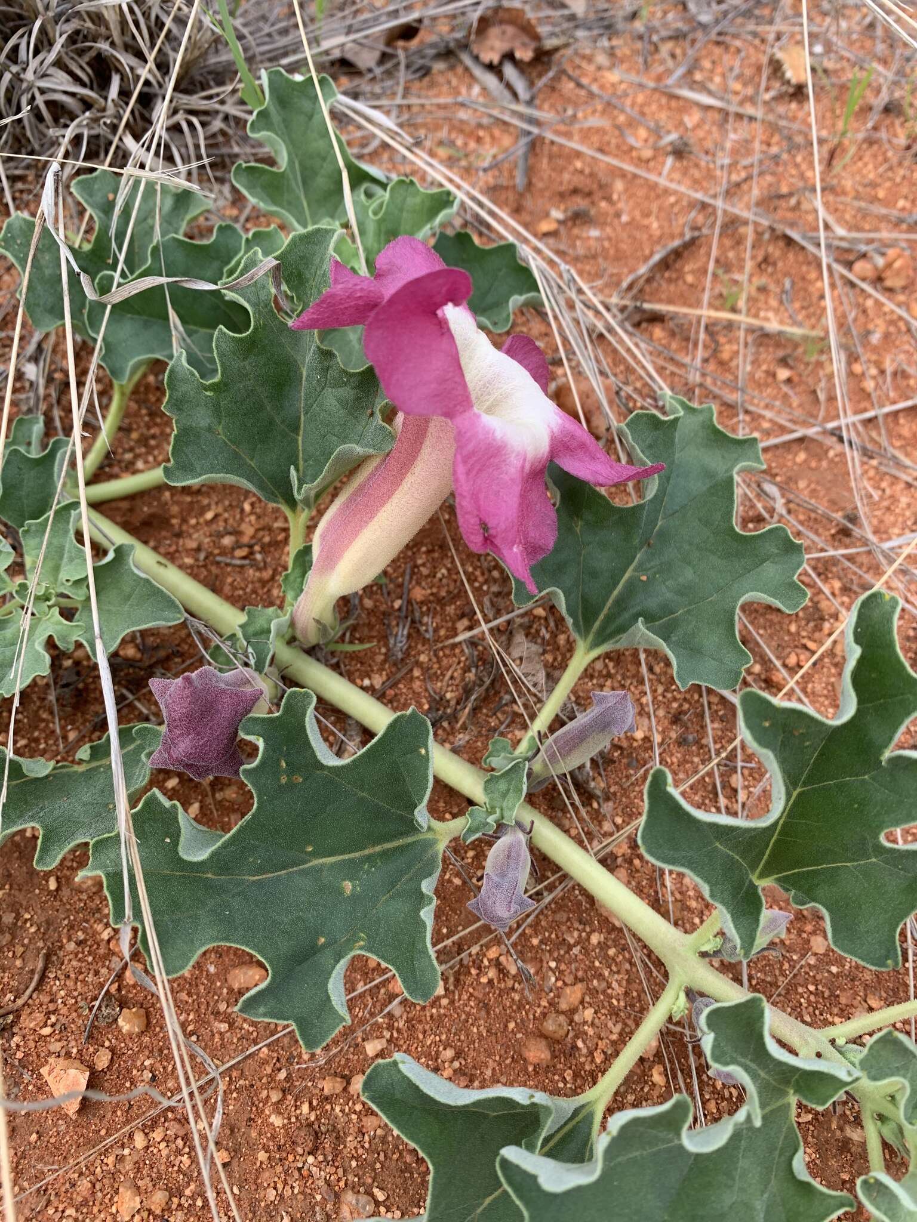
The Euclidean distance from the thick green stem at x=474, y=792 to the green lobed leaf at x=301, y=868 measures 4.6 cm.
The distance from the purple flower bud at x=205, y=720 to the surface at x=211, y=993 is 5.7 cm.
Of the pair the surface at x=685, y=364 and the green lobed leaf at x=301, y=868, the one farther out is the surface at x=685, y=364.
